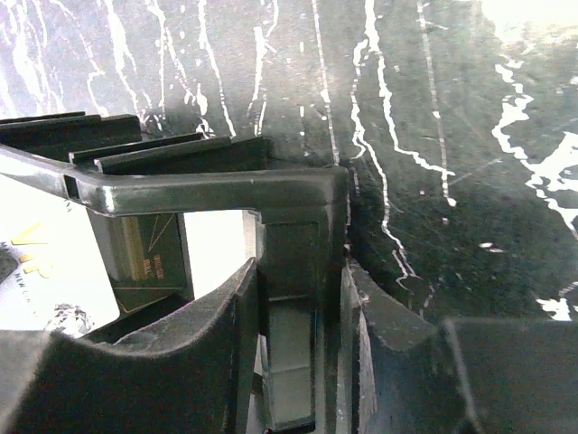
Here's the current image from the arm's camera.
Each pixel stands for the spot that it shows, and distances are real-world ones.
[request] distance point (21,406) and point (553,105)
Reply in plain English.
[reply] Point (553,105) lies at a distance from point (21,406) of about 12.3 cm.
[request] Could you estimate how far point (320,363) is from the camera? Reply in plain English.
[reply] The camera sees point (320,363) at a depth of 14.2 cm.
[request] Depth reading at point (553,105)? Reply in plain English.
[reply] Along the camera's viewing axis, point (553,105) is 9.9 cm out.
[request] is point (497,200) behind point (277,137) depth-wise
[reply] No.
[request] Depth to point (513,156), please. Reply in plain English.
[reply] From the viewpoint of this photo, point (513,156) is 10.9 cm away.
[request] distance from camera to point (21,406)? Reply in plain English.
[reply] Relative to the camera, point (21,406) sits at a depth of 3.5 cm.
[request] Report the depth value at point (418,132). Reply in plain English.
[reply] Point (418,132) lies at roughly 12.5 cm from the camera.
